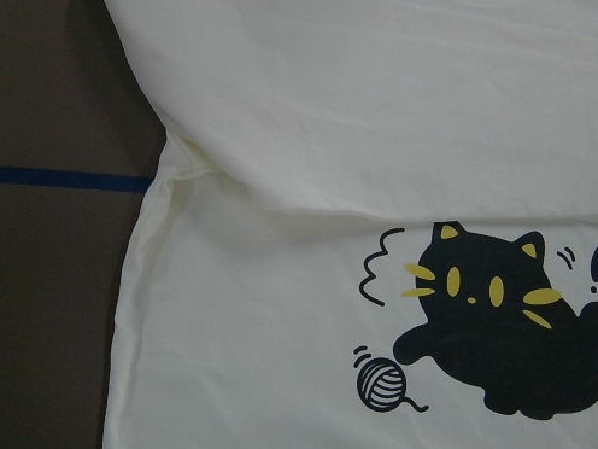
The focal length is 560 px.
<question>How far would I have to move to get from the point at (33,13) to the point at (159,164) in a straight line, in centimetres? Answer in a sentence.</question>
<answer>The direct distance between the point at (33,13) and the point at (159,164) works out to 12.3 centimetres.</answer>
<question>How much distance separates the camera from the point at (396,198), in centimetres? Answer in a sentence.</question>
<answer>The point at (396,198) appears at a camera distance of 36.4 centimetres.</answer>
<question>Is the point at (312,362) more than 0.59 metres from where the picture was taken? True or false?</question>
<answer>false</answer>
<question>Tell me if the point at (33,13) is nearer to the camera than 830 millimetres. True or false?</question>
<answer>true</answer>
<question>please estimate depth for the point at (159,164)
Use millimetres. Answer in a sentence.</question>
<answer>The point at (159,164) has a depth from the camera of 335 millimetres.</answer>
